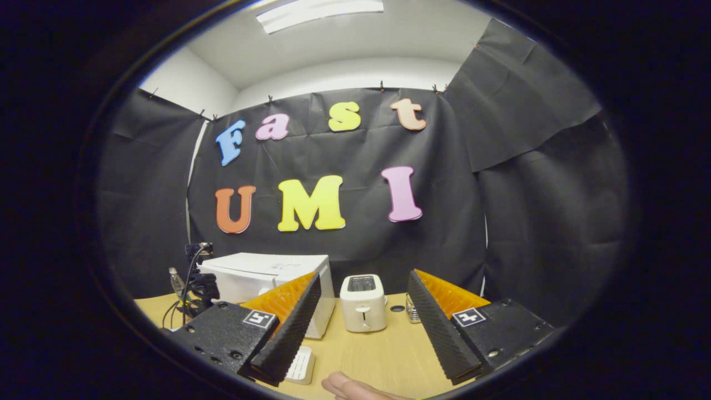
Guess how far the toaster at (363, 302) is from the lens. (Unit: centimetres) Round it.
42 centimetres.
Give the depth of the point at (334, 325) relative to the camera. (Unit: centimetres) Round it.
46 centimetres.
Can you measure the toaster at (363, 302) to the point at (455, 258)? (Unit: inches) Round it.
24 inches.
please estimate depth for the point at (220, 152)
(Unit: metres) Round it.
0.89 metres.
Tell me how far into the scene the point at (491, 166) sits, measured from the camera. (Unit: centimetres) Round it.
67 centimetres.
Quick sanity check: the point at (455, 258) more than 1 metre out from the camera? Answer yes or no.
No.
